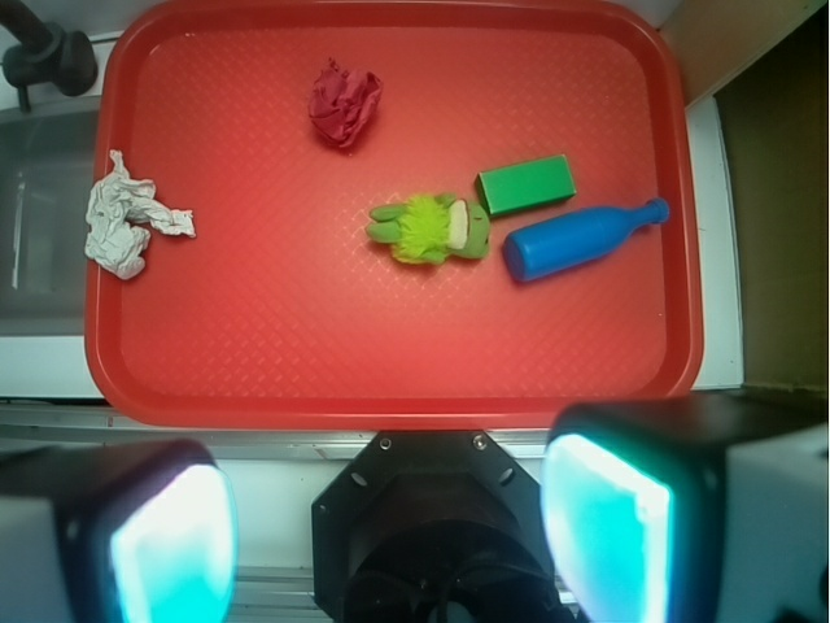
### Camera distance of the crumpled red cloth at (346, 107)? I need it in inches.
9.8 in

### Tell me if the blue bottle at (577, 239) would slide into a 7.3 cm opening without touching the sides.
Yes

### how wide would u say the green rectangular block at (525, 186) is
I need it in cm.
3.0 cm

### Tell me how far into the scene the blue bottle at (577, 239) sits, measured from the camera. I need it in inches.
10.3 in

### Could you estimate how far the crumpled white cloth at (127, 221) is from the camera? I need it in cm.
26.4 cm

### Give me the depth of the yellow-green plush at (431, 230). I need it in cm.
25.4 cm

